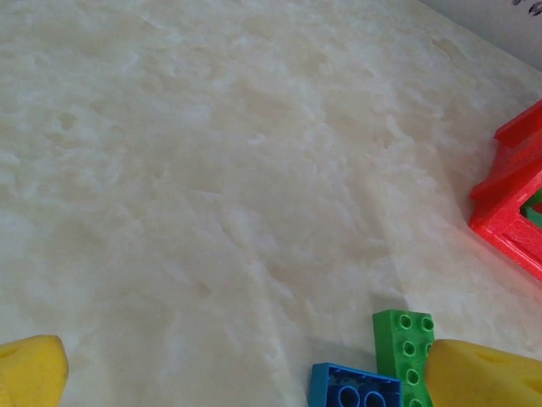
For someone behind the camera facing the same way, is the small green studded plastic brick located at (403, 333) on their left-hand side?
No
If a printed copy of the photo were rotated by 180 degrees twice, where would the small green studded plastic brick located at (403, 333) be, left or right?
Right
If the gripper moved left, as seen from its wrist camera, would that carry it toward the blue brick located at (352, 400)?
No
